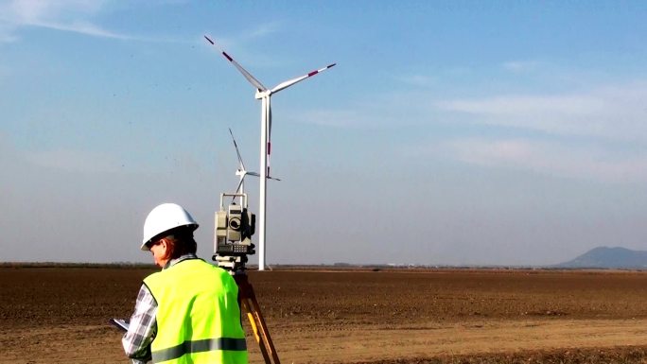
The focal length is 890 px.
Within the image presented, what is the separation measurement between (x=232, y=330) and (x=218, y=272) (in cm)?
26

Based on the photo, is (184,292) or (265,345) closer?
(184,292)

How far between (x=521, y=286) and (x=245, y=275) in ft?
167

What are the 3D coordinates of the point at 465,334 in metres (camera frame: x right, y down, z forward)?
(3.16, 3.38, 19.78)

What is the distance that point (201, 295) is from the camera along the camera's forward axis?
3.83 m

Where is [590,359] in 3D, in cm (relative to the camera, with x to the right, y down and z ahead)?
(458, 305, 1527)

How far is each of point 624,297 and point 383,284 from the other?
18442 mm

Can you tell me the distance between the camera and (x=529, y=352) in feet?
52.7

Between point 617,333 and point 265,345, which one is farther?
point 617,333

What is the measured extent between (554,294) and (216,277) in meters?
40.7

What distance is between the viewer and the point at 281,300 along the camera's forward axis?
106ft

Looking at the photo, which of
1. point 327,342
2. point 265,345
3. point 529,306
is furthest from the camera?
point 529,306

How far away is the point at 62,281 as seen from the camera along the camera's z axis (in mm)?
51312

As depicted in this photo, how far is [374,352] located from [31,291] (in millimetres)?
24766

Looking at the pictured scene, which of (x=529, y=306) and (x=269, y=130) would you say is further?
(x=269, y=130)

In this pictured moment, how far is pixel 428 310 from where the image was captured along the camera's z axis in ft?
91.6

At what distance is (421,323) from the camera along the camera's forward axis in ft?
74.0

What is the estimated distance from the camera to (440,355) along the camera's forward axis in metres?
15.4

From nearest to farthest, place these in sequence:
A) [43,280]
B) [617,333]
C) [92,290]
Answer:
[617,333] < [92,290] < [43,280]

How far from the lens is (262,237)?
1688 inches

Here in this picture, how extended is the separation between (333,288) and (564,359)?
31.0 metres

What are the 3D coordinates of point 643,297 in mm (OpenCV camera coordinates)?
(14838, 5348, 41281)

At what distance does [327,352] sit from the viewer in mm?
15727
